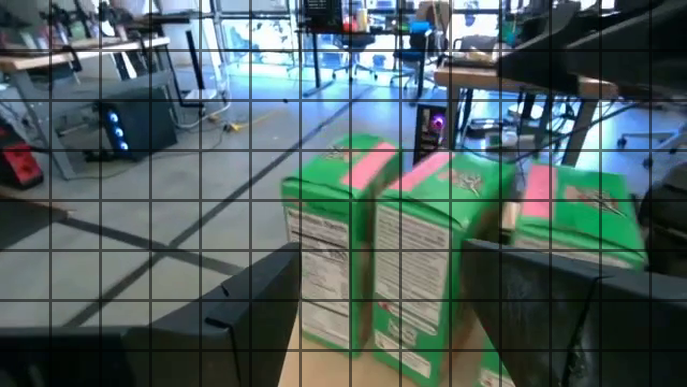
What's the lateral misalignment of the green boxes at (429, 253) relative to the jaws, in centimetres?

right by 2.6 centimeters

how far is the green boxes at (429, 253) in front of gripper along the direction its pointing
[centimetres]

3.8 centimeters

